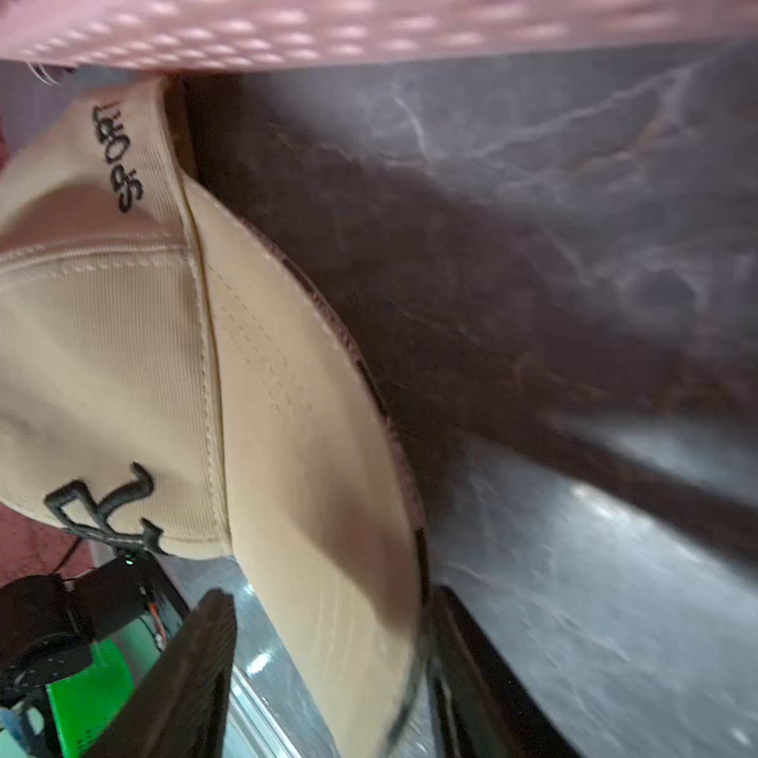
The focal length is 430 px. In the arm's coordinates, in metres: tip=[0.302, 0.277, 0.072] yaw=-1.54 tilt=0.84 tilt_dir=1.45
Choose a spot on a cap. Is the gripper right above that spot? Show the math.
Cap: pixel (150, 374)
Spot straight below the gripper: (465, 498)
Offset right in the image ≈ -0.093 m
Offset up in the image ≈ 0.027 m
Image right, in the arm's axes = (cos(yaw), sin(yaw)) = (cos(-1.54), sin(-1.54)) = (0.031, -1.000)
Image up, in the arm's axes = (-sin(yaw), cos(yaw)) = (1.000, 0.031)
Move = offset right × image right + offset up × image up = -0.093 × (0.031, -1.000) + 0.027 × (1.000, 0.031) = (0.024, 0.094) m
Target = tip + move = (0.302, 0.277) + (0.024, 0.094) = (0.326, 0.371) m
Distance to move = √(0.024² + 0.094²) = 0.097 m
Lined up (within 0.02 m)? 0.097 ≥ 0.02, so no
